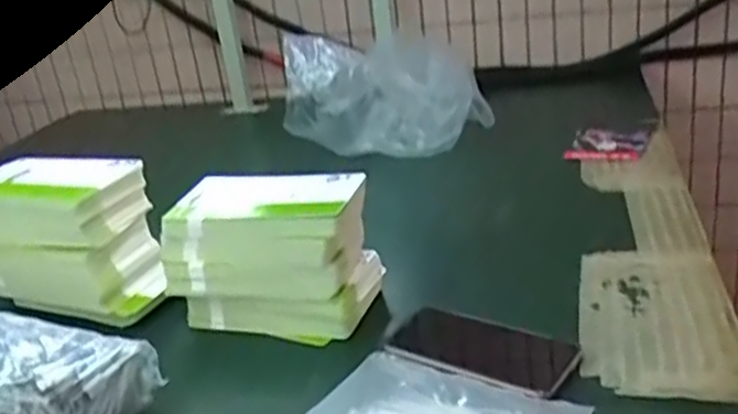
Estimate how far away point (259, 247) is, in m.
0.691
